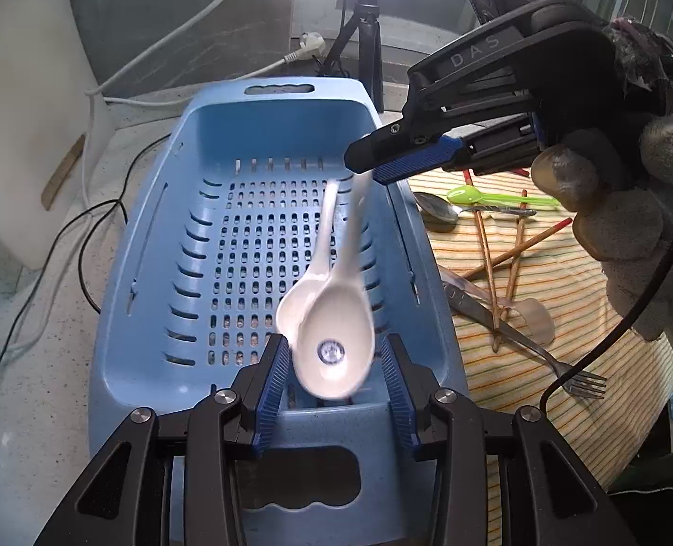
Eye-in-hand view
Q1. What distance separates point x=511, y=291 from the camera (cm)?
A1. 21.0 cm

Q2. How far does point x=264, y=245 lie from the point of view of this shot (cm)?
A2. 23.7 cm

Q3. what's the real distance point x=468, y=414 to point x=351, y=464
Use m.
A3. 0.058 m

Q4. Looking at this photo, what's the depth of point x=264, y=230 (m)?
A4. 0.244 m

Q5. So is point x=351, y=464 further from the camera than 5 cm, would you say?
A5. Yes

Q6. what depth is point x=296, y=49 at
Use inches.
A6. 12.6 in

